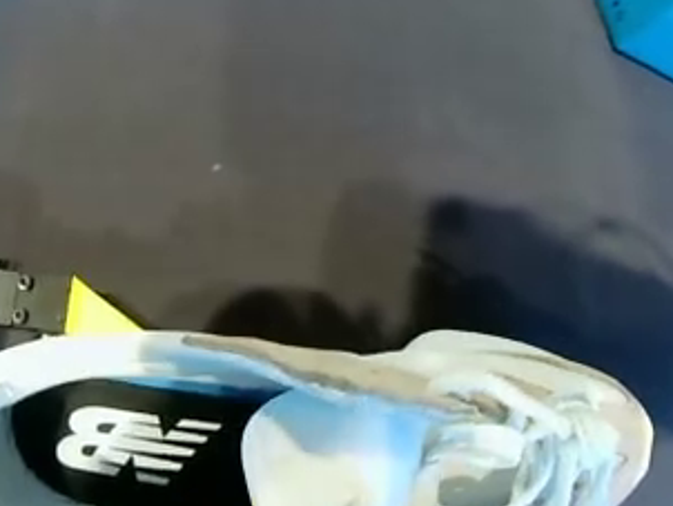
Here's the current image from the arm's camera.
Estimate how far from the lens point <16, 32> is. Somewhere near 20.6cm.
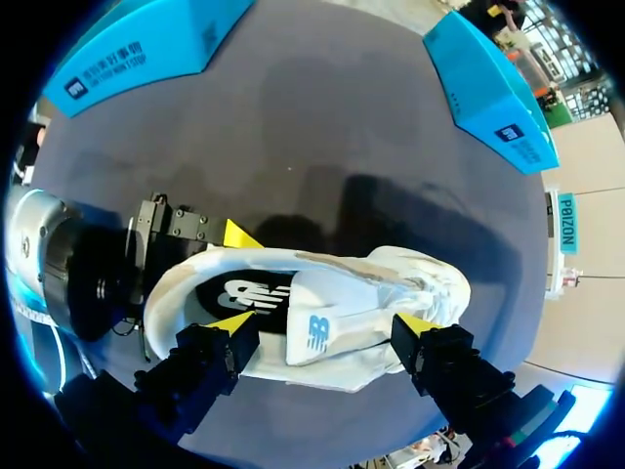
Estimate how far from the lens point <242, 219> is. Somewhere near 18.4cm.
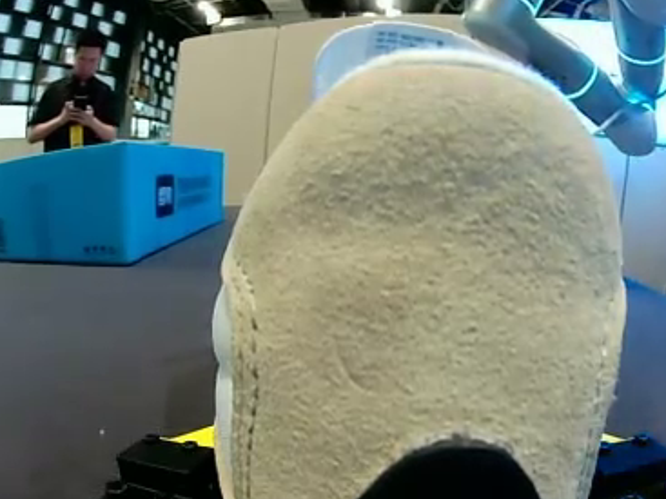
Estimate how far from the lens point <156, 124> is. Somewhere near 501.9cm.
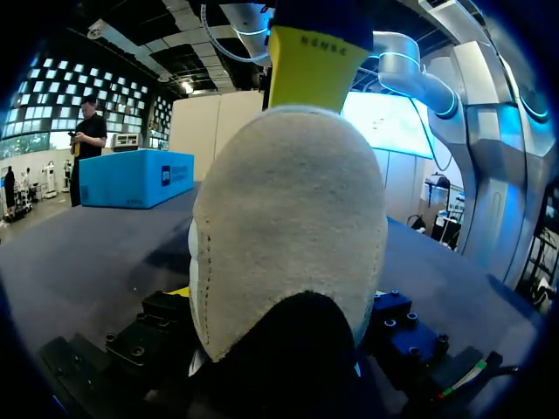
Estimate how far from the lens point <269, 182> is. Somewhere near 5.0cm.
